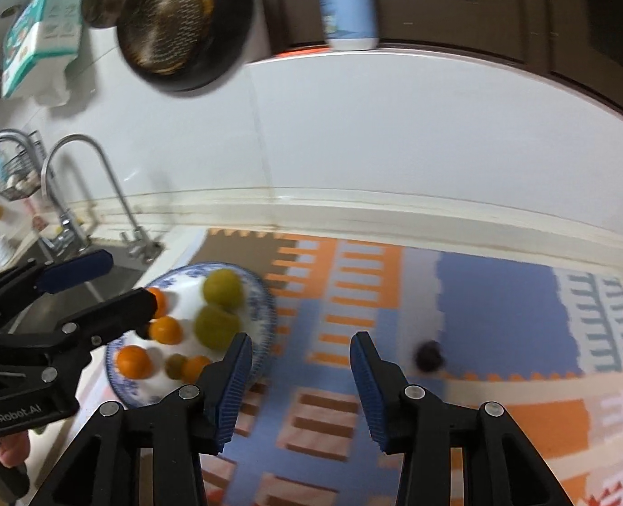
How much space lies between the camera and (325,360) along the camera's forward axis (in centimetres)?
25.4

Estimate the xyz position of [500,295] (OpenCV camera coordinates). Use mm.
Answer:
(231, 49, 282)

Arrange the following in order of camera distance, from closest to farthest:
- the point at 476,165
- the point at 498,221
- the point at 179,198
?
1. the point at 476,165
2. the point at 498,221
3. the point at 179,198

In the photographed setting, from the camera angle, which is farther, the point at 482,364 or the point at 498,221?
the point at 498,221

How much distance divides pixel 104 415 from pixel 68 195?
2.677 ft

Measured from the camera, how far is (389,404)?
2.85 inches

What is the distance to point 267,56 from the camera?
304 mm

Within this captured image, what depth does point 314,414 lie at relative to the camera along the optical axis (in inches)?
8.38

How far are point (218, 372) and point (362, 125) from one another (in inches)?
12.29

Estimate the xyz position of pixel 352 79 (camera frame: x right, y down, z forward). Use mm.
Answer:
(48, -199, 275)

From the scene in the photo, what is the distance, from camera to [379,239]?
0.38 meters

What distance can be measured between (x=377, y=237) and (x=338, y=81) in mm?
214

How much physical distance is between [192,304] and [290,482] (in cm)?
23.3

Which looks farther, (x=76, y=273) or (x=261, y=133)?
(x=261, y=133)

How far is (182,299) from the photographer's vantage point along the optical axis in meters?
0.33

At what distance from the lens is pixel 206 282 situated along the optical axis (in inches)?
11.50

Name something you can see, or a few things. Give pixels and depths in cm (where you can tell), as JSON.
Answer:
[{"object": "dark fruit", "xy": [429, 356], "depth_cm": 22.1}, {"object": "curved tap", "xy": [110, 172], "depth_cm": 32.9}, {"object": "dark pan", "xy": [179, 20]}]

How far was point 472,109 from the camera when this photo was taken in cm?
25.5
